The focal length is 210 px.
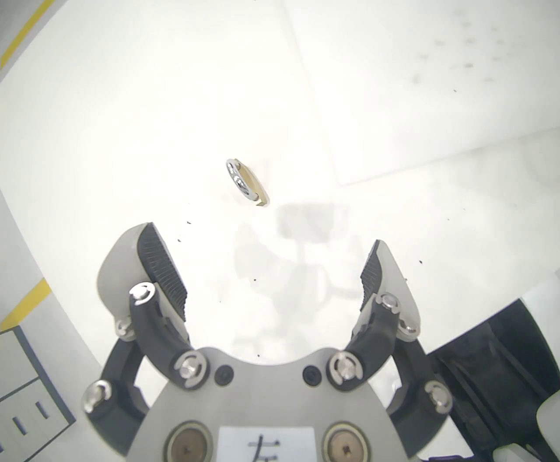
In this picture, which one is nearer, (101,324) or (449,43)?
(449,43)

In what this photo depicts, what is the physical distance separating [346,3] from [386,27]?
0.04 metres

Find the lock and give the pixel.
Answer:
(247, 183)

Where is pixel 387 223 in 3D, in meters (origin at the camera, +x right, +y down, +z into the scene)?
(0.113, -0.007, 0.204)

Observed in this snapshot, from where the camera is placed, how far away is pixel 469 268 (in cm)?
19.8

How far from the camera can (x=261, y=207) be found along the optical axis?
0.22 m

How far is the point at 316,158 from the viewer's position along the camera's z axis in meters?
0.20

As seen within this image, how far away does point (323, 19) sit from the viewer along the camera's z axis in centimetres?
18.8

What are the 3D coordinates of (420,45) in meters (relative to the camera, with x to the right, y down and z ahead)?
(0.139, -0.174, 0.179)

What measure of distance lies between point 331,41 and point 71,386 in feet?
6.42

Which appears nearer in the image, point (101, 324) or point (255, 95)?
point (255, 95)

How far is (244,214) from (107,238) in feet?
0.58

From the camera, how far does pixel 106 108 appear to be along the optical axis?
228 millimetres

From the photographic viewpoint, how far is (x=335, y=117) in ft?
0.65

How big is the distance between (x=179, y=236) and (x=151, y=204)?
0.159 ft

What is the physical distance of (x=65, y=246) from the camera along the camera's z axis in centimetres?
26.0

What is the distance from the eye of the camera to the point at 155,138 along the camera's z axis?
22.5cm
